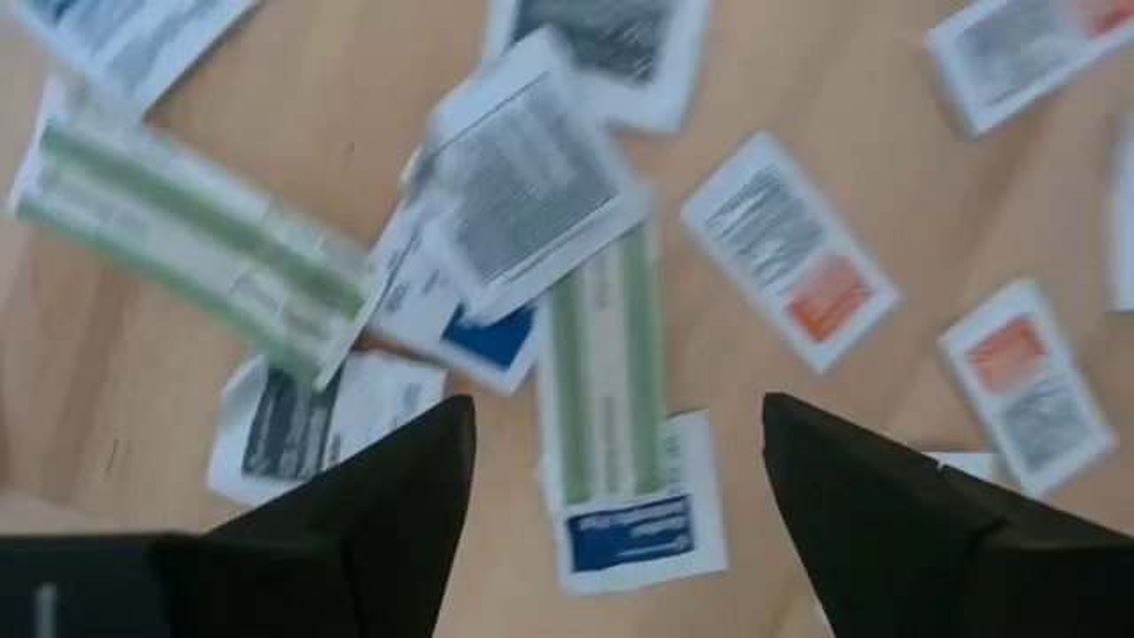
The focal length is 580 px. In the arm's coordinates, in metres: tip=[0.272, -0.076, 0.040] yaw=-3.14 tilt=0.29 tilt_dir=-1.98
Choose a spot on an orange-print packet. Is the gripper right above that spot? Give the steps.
Orange-print packet: pixel (1005, 348)
Going straight down, the gripper lands at: (590, 381)
Error right in the picture ≈ 0.122 m
Error up in the picture ≈ 0.007 m
Picture right, in the arm's axes = (cos(yaw), sin(yaw)) = (cos(-3.14), sin(-3.14)) = (-1.000, -0.002)
Picture up, in the arm's axes = (-sin(yaw), cos(yaw)) = (0.002, -1.000)
Move = error right × picture right + error up × picture up = 0.122 × (-1.000, -0.002) + 0.007 × (0.002, -1.000) = (-0.122, -0.007) m
Target = tip + move = (0.272, -0.076) + (-0.122, -0.007) = (0.150, -0.083) m
Length of the move = √((-0.122)² + (-0.007)²) = 0.122 m
Lined up (within 0.02 m)? 0.122 ≥ 0.02, so no
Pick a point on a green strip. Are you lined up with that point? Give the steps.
Green strip: pixel (167, 195)
Going straight down, the gripper lands at: (590, 381)
Error right in the picture ≈ -0.103 m
Error up in the picture ≈ 0.048 m
Picture right, in the arm's axes = (cos(yaw), sin(yaw)) = (cos(-3.14), sin(-3.14)) = (-1.000, -0.002)
Picture up, in the arm's axes = (-sin(yaw), cos(yaw)) = (0.002, -1.000)
Move = error right × picture right + error up × picture up = -0.103 × (-1.000, -0.002) + 0.048 × (0.002, -1.000) = (0.103, -0.048) m
Target = tip + move = (0.272, -0.076) + (0.103, -0.048) = (0.375, -0.124) m
Length of the move = √(0.103² + (-0.048)²) = 0.114 m
Lined up (within 0.02 m)? 0.114 ≥ 0.02, so no
